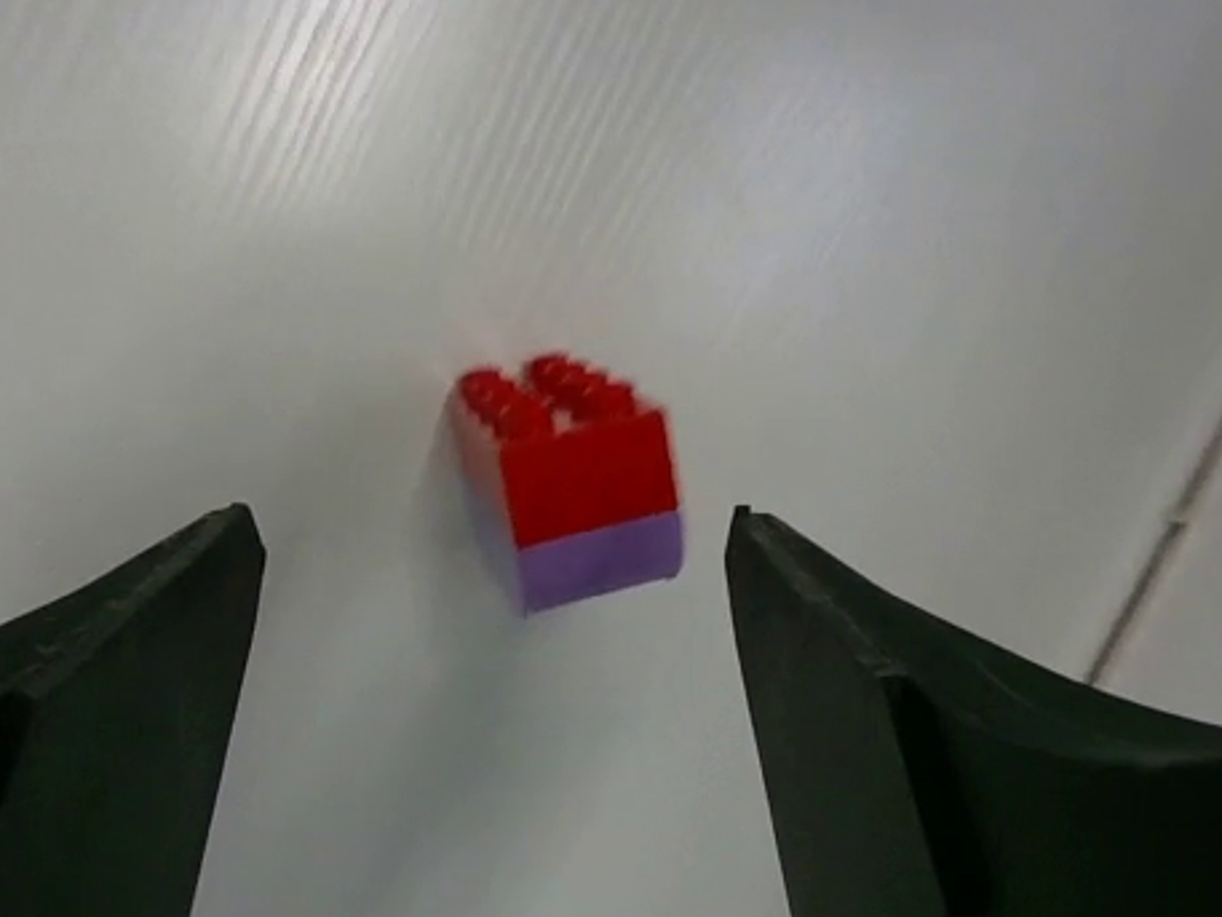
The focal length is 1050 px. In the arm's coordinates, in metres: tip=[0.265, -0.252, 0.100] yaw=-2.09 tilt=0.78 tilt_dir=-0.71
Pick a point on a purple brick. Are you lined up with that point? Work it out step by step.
Purple brick: pixel (565, 570)
Going straight down, the gripper lands at: (429, 442)
Offset right in the picture ≈ 0.020 m
Offset up in the picture ≈ -0.016 m
Picture right, in the arm's axes = (cos(yaw), sin(yaw)) = (cos(-2.09), sin(-2.09)) = (-0.496, -0.868)
Picture up, in the arm's axes = (-sin(yaw), cos(yaw)) = (0.868, -0.496)
Move = offset right × picture right + offset up × picture up = 0.020 × (-0.496, -0.868) + (-0.016) × (0.868, -0.496) = (-0.024, -0.009) m
New position = tip + move = (0.265, -0.252) + (-0.024, -0.009) = (0.241, -0.261) m
Distance to move = √((-0.024)² + (-0.009)²) = 0.026 m
Lined up (within 0.02 m)? 0.026 ≥ 0.02, so no
